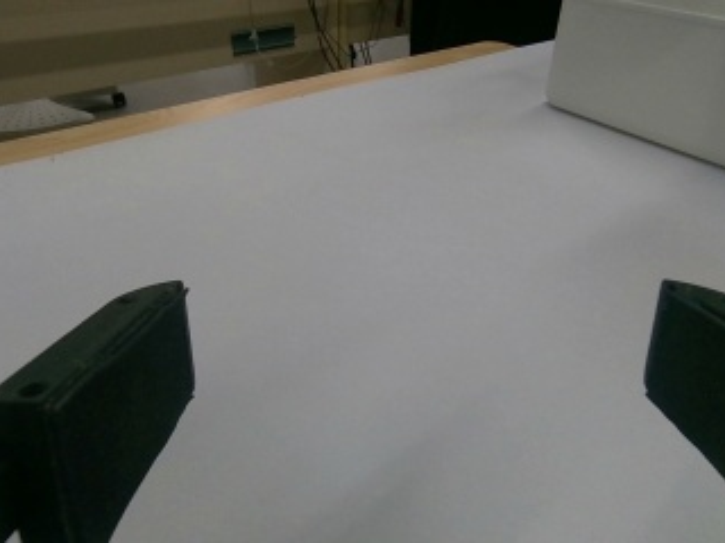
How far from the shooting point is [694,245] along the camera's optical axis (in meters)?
0.280

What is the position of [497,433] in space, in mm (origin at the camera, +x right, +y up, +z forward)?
(50, -59, 180)

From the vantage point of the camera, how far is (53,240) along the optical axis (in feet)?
0.864

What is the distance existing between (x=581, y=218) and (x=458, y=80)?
259 millimetres

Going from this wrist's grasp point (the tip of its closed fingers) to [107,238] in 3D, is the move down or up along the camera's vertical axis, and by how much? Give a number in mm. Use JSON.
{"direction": "up", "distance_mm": 25}

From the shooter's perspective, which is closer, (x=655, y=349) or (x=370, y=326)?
(x=655, y=349)

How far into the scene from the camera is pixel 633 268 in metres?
0.260

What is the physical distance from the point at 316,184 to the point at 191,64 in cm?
127.9

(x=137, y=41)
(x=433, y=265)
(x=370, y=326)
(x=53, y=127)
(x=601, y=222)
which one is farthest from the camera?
(x=53, y=127)

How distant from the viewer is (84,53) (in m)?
1.222

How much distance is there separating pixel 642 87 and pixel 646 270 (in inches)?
7.54

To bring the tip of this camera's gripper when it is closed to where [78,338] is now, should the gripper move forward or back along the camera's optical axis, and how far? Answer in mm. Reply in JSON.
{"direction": "back", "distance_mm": 40}

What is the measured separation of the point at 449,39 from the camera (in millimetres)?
1382

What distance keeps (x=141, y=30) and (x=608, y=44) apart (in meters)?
1.254

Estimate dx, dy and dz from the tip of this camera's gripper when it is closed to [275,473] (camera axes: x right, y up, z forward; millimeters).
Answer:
(-40, -61, 51)

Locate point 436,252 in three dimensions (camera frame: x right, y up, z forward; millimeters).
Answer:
(40, 10, 267)

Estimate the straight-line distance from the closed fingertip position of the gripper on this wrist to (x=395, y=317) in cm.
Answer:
11.4

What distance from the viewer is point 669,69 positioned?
1.158 feet

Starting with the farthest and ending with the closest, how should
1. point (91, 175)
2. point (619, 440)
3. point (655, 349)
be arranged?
1. point (91, 175)
2. point (619, 440)
3. point (655, 349)

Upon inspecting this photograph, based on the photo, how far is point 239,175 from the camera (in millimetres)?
327

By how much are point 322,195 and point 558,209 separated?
14.8 cm

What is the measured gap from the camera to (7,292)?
0.231 metres

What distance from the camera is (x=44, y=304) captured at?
8.87 inches

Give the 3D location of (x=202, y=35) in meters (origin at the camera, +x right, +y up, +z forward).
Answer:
(-0.443, 0.658, 1.364)

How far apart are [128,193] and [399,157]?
18.3cm

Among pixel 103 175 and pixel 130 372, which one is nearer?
pixel 130 372

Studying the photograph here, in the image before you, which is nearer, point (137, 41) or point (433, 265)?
point (433, 265)
